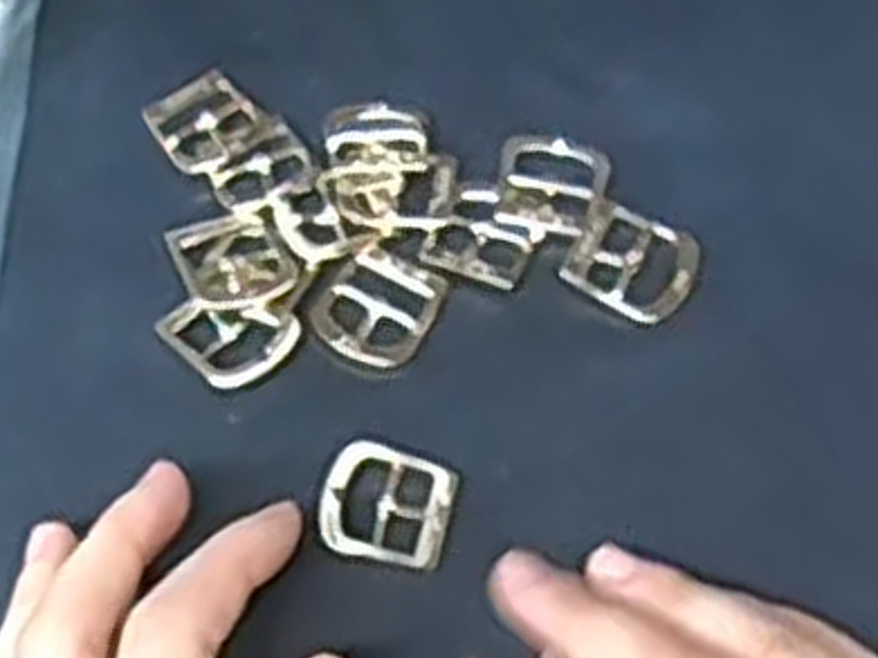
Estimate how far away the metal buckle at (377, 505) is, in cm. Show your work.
Opposite edges: (318, 492), (451, 523)
True span: about 2.9 cm
Apparent span = sqrt((451 - 318)^2 + (523 - 492)^2) = 137 px
Focal length: about 1720 px
Depth = focal length * true span / apparent span = 1720 * 2.9 / 137 = 36.4 cm
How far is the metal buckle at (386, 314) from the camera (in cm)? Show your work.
Opposite edges: (322, 279), (426, 338)
True span: about 2.7 cm
Apparent span = sqrt((426 - 322)^2 + (338 - 279)^2) = 120 px
Depth = focal length * true span / apparent span = 1720 * 2.7 / 120 = 38.7 cm
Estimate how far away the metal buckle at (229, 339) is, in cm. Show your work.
Opposite edges: (156, 329), (300, 340)
True span: about 3.3 cm
Apparent span = sqrt((300 - 156)^2 + (340 - 329)^2) = 144 px
Depth = focal length * true span / apparent span = 1720 * 3.3 / 144 = 39.4 cm
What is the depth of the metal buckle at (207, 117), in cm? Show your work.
Opposite edges: (166, 157), (249, 97)
True span: about 2.5 cm
Apparent span = sqrt((249 - 166)^2 + (157 - 97)^2) = 102 px
Depth = focal length * true span / apparent span = 1720 * 2.5 / 102 = 42.2 cm
